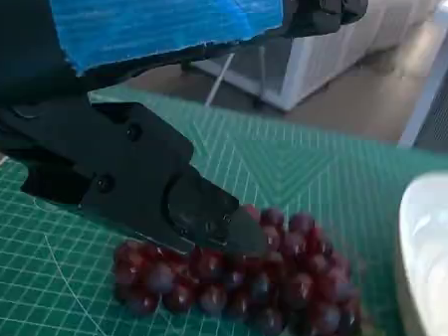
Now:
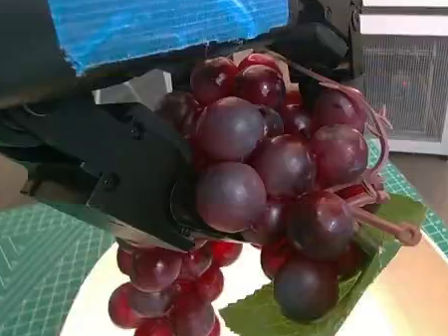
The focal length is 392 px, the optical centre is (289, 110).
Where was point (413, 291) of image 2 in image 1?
out of view
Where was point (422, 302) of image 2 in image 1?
out of view
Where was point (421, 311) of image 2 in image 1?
out of view
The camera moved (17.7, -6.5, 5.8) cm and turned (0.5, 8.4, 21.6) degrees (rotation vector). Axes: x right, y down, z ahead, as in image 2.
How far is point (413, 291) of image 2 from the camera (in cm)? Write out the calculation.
Match in image 1: out of view, so can't triangulate
Estimated depth: about 27.1 cm
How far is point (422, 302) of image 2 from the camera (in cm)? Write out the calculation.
Match in image 1: out of view, so can't triangulate
Estimated depth: about 26.2 cm
